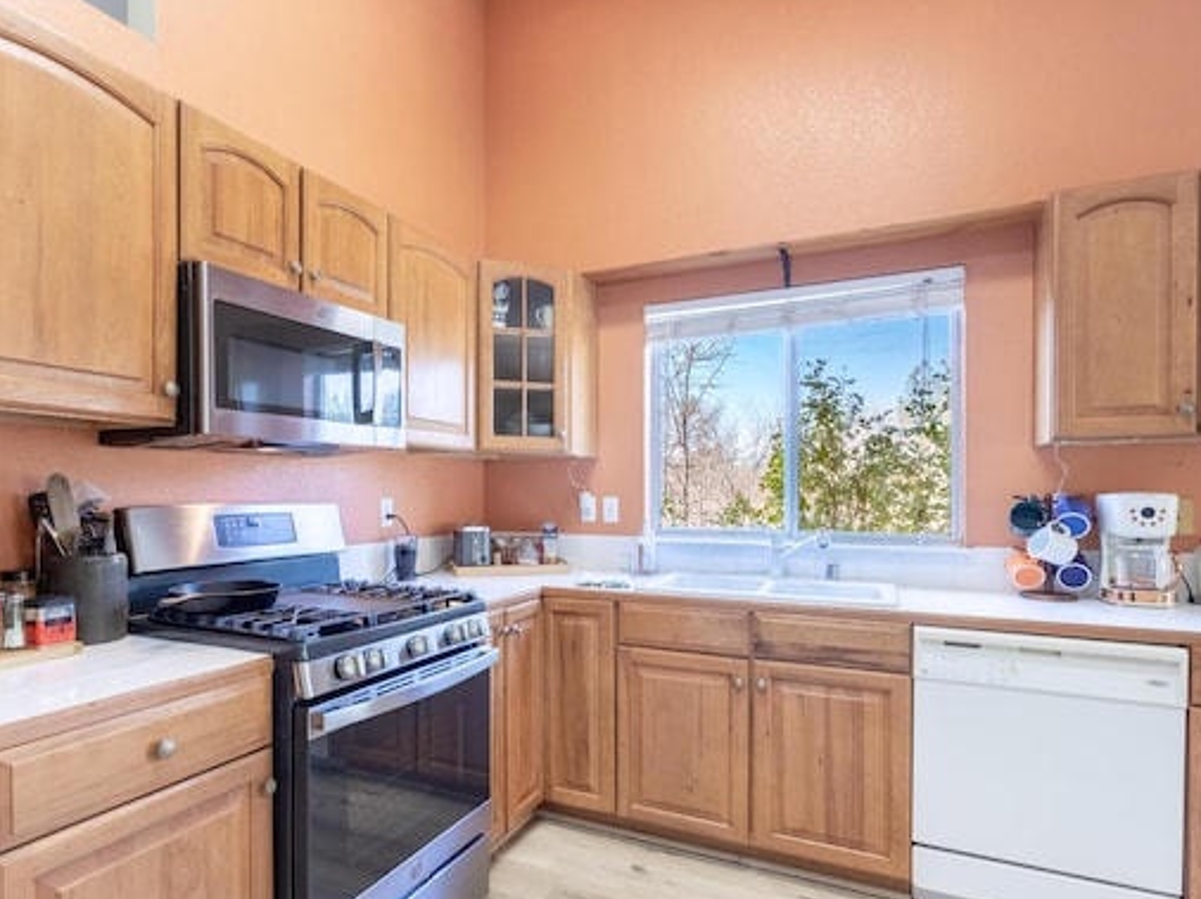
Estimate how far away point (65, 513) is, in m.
1.686
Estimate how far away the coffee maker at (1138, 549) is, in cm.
218.2
